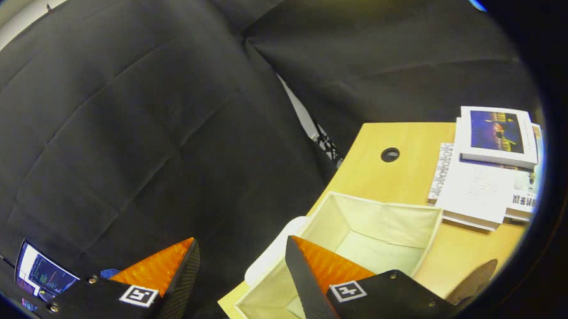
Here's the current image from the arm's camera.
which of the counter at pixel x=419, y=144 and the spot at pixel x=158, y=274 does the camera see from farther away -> The counter at pixel x=419, y=144.
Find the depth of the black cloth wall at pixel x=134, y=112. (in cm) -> 56.2 centimetres.
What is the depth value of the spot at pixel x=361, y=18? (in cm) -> 43.9 centimetres.
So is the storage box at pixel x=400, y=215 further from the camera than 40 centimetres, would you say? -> No.
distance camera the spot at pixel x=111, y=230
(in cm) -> 53.2 centimetres.
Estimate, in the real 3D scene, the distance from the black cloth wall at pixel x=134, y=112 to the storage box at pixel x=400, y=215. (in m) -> 0.797 metres.
